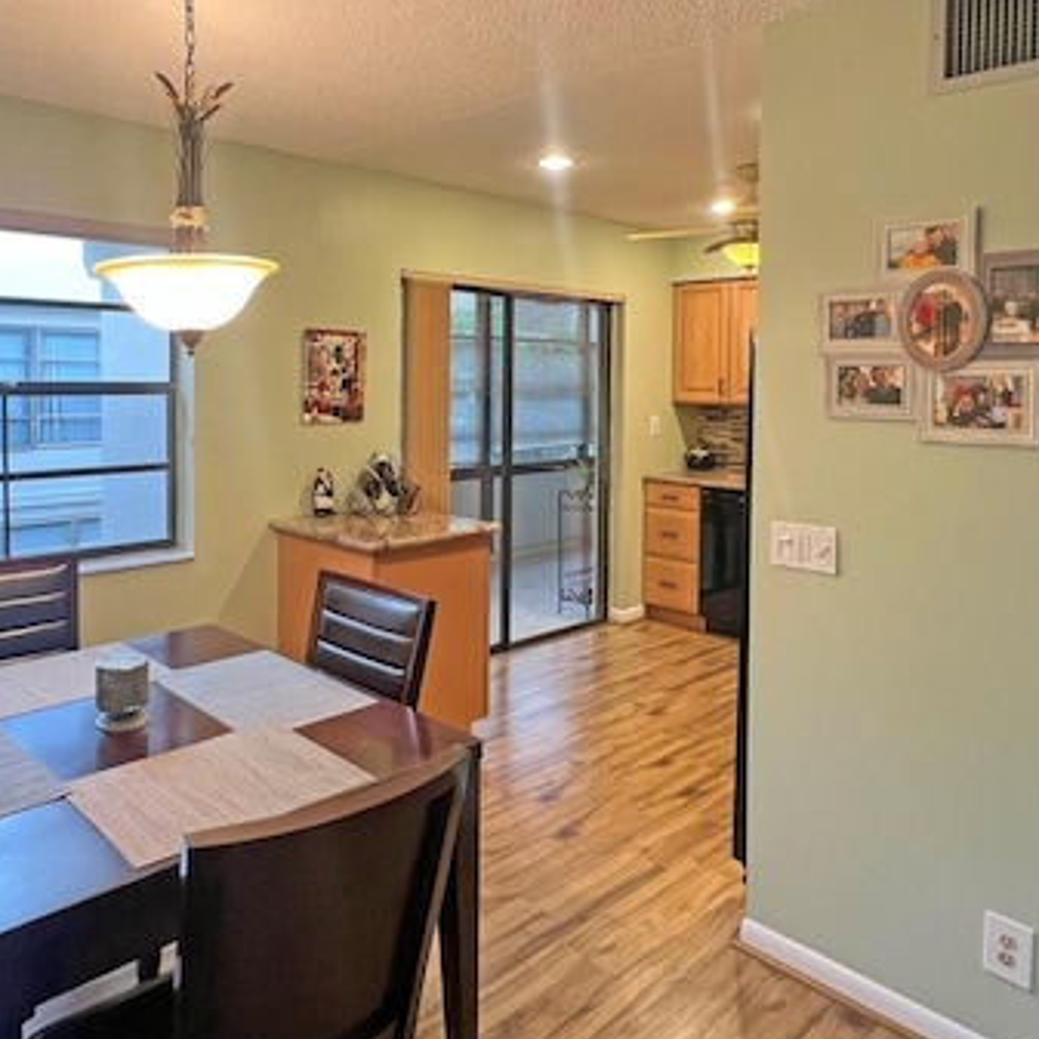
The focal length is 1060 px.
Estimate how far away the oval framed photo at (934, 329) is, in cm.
223.2
